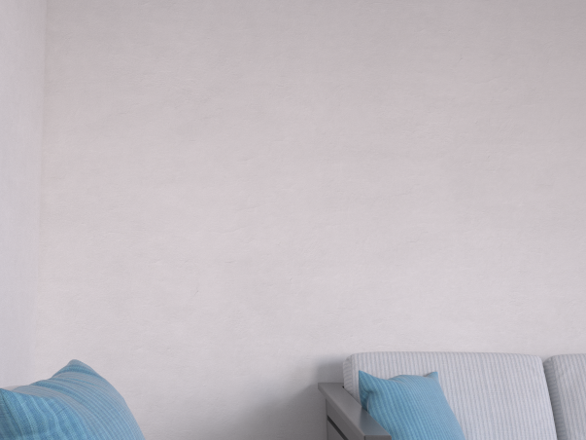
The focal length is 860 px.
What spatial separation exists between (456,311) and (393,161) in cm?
58

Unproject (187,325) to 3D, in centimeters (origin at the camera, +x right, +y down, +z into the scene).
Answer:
(-37, 37, 303)

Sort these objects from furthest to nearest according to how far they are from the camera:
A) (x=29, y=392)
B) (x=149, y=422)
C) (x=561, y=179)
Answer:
(x=561, y=179) > (x=149, y=422) > (x=29, y=392)

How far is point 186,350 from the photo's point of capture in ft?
9.91

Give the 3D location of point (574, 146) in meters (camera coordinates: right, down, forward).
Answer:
(1.02, -0.27, 3.25)

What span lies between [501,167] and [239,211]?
97 centimetres

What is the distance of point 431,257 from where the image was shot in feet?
10.3

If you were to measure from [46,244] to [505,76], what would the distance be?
5.84 feet

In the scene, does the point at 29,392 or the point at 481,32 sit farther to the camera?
the point at 481,32

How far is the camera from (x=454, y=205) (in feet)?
10.4

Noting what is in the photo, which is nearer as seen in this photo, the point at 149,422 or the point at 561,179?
the point at 149,422

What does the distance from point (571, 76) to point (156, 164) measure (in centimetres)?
156

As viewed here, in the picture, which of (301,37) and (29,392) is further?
(301,37)

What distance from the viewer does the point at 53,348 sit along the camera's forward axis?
2965mm

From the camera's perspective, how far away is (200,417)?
9.86 feet

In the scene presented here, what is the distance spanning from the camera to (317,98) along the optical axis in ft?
10.4

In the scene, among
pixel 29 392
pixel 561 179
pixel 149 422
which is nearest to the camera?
pixel 29 392

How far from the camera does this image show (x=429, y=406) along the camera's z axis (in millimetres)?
2635

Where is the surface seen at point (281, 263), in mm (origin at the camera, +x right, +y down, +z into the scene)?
(-43, 154, 3086)

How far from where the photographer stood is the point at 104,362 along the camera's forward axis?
9.79 ft

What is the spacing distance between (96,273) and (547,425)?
158 cm

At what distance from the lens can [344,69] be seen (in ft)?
10.4

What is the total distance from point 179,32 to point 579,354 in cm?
178
